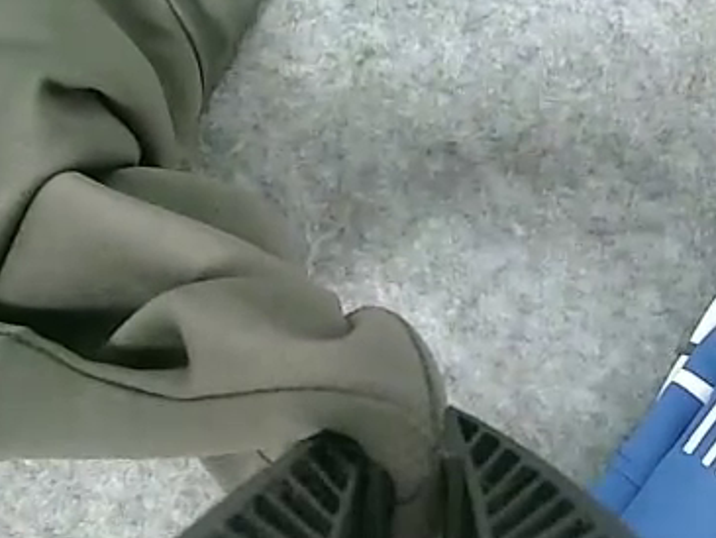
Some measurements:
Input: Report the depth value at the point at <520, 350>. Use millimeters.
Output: 273
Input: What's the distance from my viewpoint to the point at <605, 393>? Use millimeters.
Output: 274
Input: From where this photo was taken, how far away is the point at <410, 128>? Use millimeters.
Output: 268
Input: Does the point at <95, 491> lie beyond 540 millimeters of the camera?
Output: no
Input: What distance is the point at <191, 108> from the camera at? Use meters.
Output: 0.259
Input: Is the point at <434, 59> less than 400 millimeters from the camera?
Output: yes
